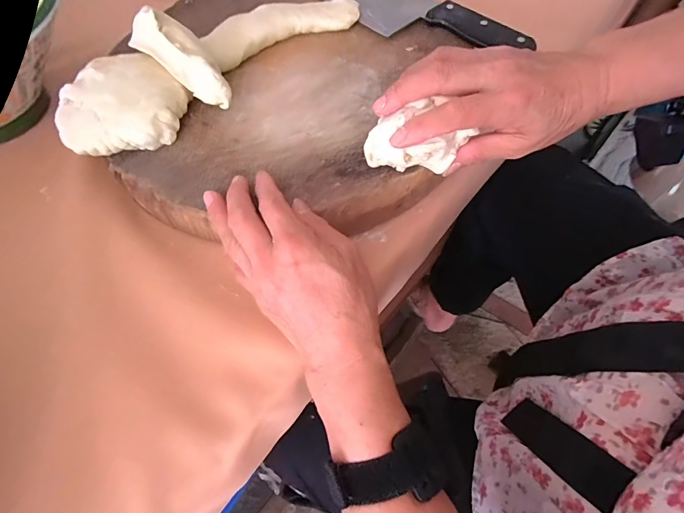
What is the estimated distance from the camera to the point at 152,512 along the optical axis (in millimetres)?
218

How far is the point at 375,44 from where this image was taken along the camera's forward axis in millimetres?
367

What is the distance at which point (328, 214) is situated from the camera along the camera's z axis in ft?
0.914

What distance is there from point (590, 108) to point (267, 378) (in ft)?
0.920

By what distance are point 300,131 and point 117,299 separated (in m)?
0.194

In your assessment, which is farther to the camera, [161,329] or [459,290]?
[459,290]

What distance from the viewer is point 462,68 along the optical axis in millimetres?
242

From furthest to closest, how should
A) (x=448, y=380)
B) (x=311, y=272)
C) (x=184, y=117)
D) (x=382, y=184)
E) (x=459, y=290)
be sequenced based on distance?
1. (x=448, y=380)
2. (x=459, y=290)
3. (x=184, y=117)
4. (x=382, y=184)
5. (x=311, y=272)

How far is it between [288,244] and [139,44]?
235 millimetres

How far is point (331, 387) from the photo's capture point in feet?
0.726

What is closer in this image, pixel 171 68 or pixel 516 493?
pixel 516 493

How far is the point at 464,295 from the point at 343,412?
518 mm

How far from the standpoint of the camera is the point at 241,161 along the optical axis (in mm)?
298

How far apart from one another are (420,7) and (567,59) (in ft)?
0.636

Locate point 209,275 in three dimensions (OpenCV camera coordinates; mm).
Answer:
(-103, 15, 291)

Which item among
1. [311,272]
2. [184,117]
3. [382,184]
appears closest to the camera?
[311,272]

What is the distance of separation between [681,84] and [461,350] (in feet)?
2.667

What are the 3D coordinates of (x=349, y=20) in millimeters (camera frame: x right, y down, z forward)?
(7, -238, 378)

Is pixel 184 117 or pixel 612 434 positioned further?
pixel 184 117

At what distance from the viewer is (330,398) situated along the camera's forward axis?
0.221 meters

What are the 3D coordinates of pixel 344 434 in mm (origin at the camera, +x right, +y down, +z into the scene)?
(1, 101, 212)

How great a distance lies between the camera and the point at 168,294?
28.1 cm

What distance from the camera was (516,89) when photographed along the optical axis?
23.6cm
